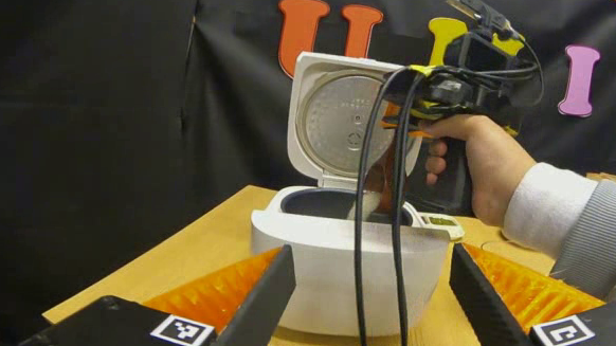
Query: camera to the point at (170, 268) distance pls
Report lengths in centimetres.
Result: 46.1 cm
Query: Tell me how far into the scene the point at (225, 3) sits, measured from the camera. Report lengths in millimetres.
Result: 879 mm
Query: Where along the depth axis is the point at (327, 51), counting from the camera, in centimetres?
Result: 91.5 cm
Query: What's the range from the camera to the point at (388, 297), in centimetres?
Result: 32.3 cm
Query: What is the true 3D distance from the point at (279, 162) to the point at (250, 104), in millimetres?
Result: 213 mm
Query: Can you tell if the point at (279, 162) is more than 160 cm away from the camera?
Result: no
